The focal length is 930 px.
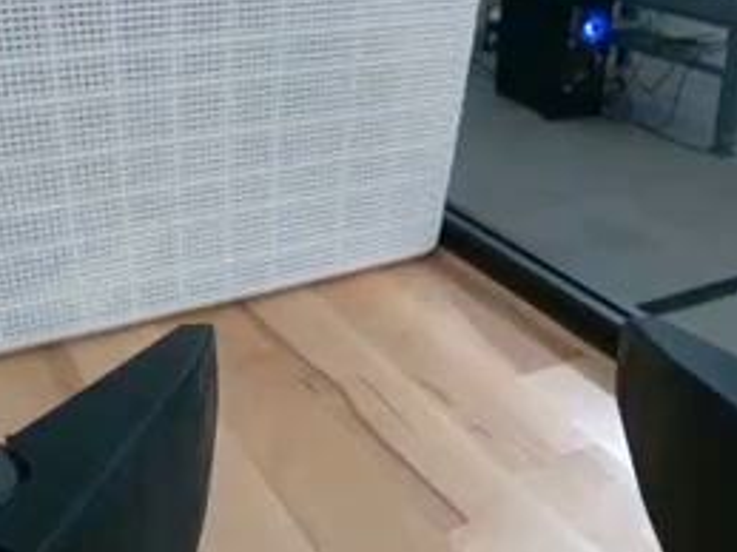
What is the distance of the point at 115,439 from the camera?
0.245 ft

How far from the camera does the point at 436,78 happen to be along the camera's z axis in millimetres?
477

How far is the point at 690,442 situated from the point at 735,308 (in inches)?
94.33

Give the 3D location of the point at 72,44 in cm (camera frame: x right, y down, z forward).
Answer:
(-12.2, -9.6, 37.3)

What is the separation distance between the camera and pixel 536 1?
351.5 cm

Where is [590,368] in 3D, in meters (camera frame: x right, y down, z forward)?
(0.106, 0.044, 0.448)

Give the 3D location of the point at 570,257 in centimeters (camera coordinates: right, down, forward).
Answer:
(55.4, -5.4, 255.2)

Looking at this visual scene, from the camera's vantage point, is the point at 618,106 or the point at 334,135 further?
the point at 618,106

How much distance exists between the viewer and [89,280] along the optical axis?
439 millimetres

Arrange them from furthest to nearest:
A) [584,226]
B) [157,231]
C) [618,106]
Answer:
[618,106], [584,226], [157,231]

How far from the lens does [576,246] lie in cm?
260.9

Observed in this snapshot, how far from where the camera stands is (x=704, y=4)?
3.156 m

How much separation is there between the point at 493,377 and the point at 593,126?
3.260 m

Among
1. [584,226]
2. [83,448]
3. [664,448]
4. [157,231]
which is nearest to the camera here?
[83,448]

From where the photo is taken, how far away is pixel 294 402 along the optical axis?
418mm

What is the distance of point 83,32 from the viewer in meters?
0.374

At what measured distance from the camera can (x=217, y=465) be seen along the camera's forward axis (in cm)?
37.6

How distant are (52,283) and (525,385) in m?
0.225

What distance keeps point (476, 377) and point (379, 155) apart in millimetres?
130

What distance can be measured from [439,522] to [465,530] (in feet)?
0.033

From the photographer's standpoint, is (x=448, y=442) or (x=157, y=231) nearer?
(x=448, y=442)

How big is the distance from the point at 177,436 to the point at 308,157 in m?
0.384

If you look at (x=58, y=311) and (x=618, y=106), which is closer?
(x=58, y=311)
